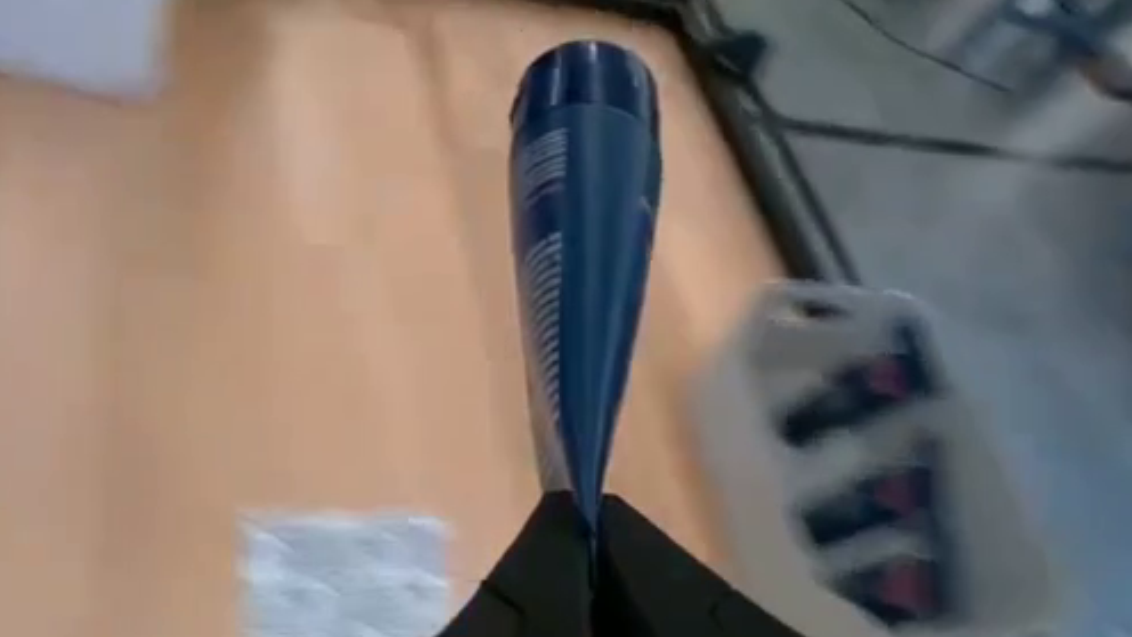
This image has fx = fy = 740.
the dark blue tube at <585, 106> real width: 0.8 in
the dark blue tube at <585, 106> depth: 5.3 in
